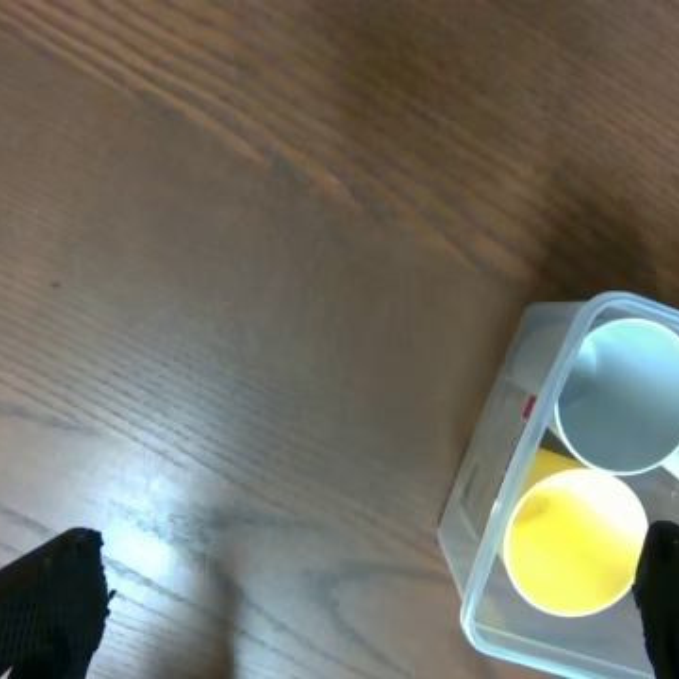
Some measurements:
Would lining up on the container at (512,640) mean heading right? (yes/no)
yes

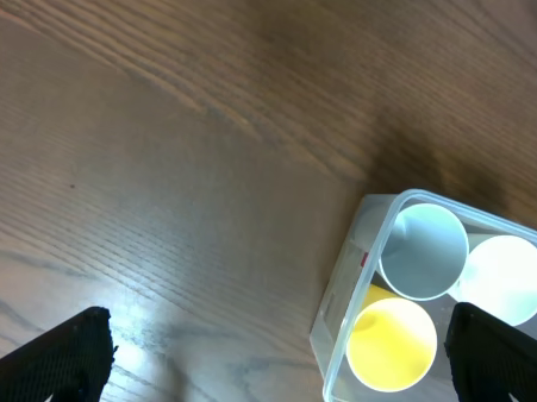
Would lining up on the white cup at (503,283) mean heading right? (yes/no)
yes

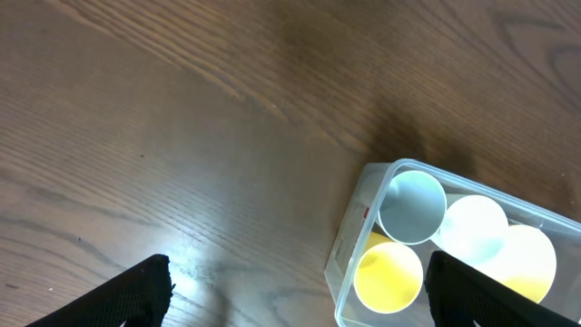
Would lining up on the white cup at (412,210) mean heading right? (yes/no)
yes

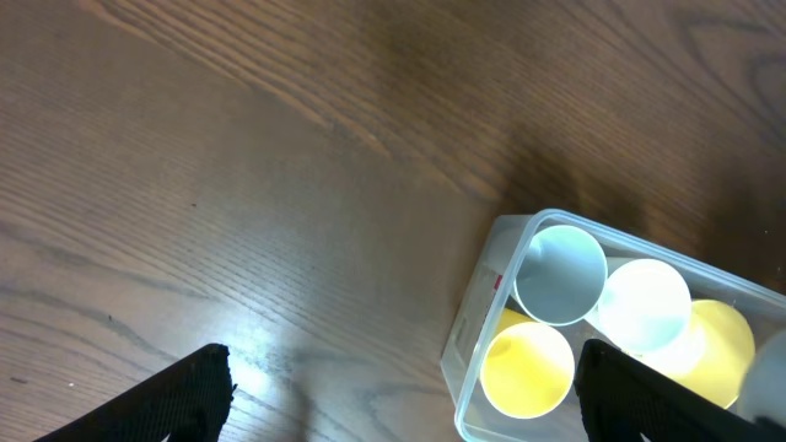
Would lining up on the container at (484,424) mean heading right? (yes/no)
yes

